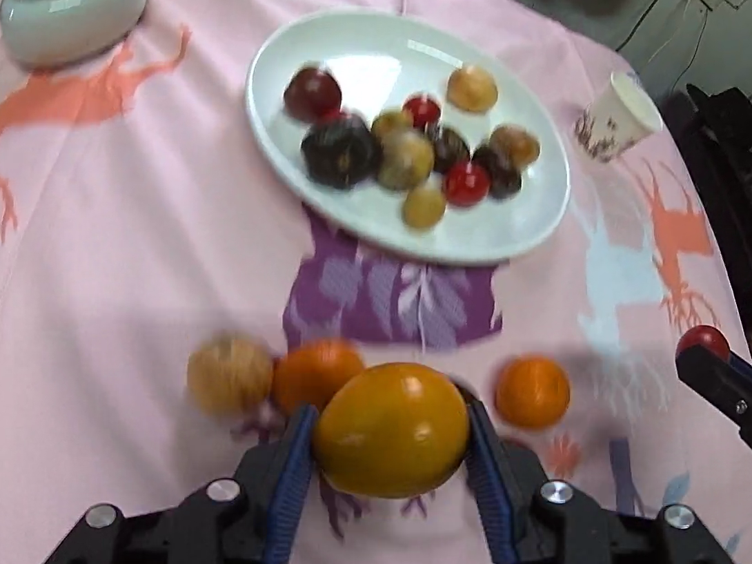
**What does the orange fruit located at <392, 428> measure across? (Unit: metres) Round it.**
Approximately 0.04 m

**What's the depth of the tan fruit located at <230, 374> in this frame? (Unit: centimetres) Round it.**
Approximately 17 cm

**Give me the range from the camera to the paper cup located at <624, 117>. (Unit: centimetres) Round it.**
Approximately 32 cm

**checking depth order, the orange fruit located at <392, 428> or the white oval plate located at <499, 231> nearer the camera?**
The orange fruit

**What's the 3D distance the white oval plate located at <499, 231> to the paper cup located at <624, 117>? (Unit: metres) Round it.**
Approximately 0.18 m

